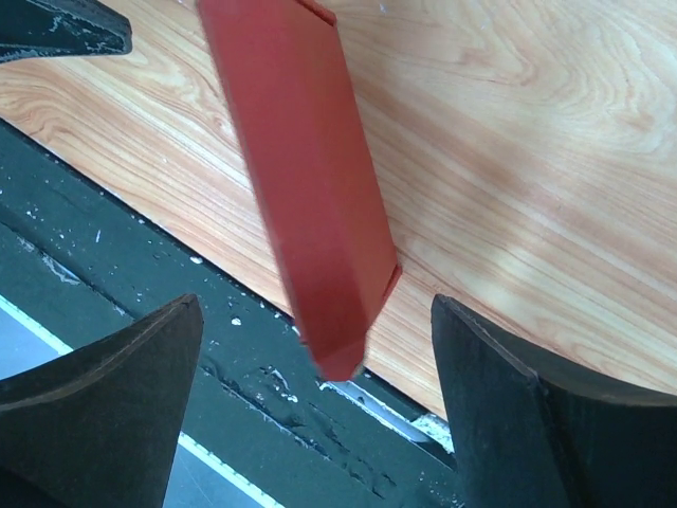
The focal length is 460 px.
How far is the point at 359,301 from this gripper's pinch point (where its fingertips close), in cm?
2.1

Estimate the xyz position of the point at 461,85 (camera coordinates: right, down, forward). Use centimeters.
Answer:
(5.5, -7.5, 20.5)

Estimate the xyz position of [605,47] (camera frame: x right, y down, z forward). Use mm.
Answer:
(108, -84, 187)

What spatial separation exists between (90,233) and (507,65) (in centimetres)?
25.5

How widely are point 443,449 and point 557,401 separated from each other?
207 millimetres

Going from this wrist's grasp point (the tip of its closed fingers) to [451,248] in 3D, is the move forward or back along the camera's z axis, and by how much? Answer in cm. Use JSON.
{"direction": "forward", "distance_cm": 7.7}

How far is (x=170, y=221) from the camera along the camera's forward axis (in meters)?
0.266

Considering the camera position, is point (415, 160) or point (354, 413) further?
point (354, 413)

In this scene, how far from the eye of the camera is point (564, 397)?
2.71 inches

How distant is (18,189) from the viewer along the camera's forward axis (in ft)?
0.946

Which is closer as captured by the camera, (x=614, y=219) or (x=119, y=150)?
(x=614, y=219)

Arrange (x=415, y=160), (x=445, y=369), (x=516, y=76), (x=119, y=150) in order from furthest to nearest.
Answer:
(x=119, y=150), (x=415, y=160), (x=516, y=76), (x=445, y=369)

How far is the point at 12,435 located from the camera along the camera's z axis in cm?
5.6

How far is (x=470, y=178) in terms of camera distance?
21.5 centimetres

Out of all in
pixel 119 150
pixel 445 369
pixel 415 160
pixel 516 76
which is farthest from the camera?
pixel 119 150

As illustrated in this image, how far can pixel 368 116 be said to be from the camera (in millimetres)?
218

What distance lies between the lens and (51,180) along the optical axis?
0.918 ft

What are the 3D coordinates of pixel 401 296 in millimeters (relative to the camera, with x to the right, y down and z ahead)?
(33, 22, 239)

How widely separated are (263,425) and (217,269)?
10.3 cm

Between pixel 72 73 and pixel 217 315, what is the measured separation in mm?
166

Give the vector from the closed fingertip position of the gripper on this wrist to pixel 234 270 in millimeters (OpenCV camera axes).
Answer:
(-48, -8, 114)

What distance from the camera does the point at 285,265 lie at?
14.2 centimetres

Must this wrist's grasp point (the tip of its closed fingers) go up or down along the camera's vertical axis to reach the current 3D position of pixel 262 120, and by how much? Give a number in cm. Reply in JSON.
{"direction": "up", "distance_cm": 5.8}

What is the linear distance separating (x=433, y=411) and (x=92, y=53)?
228 mm

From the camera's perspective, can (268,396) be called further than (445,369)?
Yes

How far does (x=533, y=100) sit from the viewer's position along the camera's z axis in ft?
0.652

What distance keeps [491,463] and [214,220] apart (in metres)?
0.201
